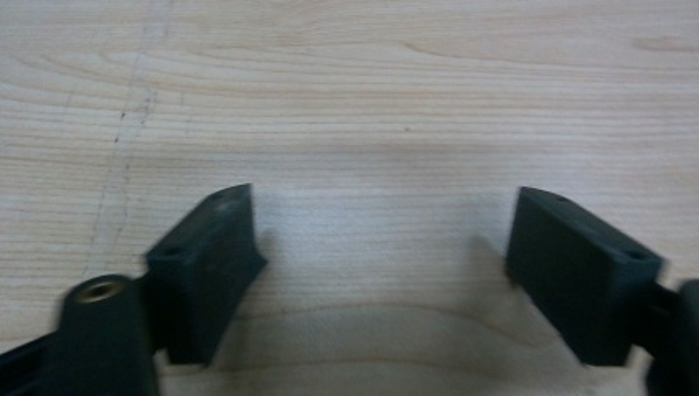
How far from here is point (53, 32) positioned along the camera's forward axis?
142 millimetres

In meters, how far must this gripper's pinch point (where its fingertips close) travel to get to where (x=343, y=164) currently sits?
0.022

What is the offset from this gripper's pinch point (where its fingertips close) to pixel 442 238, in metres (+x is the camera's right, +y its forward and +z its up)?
(0.018, -0.008, -0.004)

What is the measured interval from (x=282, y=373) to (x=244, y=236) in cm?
3.7

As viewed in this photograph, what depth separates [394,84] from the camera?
13.0 centimetres

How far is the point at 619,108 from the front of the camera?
0.126m

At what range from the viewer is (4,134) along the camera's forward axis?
12.2 cm

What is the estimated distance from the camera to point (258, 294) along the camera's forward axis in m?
0.100

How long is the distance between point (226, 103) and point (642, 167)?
0.142 m

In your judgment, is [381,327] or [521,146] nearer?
[381,327]

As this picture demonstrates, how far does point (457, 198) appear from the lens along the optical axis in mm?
111

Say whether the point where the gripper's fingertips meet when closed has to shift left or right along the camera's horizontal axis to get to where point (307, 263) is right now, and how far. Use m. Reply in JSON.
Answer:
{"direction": "left", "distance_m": 0.022}

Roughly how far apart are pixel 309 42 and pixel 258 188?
0.065 metres

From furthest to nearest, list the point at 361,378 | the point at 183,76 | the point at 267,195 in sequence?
the point at 183,76, the point at 267,195, the point at 361,378

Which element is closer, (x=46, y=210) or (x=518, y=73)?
(x=46, y=210)

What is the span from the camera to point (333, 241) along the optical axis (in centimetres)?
10.6

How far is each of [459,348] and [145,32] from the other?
0.161 m

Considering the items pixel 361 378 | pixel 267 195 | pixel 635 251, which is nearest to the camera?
pixel 635 251

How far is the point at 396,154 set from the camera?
118 mm

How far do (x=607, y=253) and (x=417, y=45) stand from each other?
4.15 inches

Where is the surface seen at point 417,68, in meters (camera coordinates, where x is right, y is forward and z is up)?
(0.026, 0.134, 0.049)

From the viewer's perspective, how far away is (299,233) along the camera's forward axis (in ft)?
0.351

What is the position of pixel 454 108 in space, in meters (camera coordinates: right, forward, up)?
(0.037, 0.126, 0.032)

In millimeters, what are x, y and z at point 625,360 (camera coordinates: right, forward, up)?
(50, 65, -30)

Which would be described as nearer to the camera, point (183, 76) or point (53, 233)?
point (53, 233)

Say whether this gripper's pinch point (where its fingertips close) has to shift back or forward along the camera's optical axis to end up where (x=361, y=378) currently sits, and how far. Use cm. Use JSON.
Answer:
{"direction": "back", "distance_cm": 2.3}
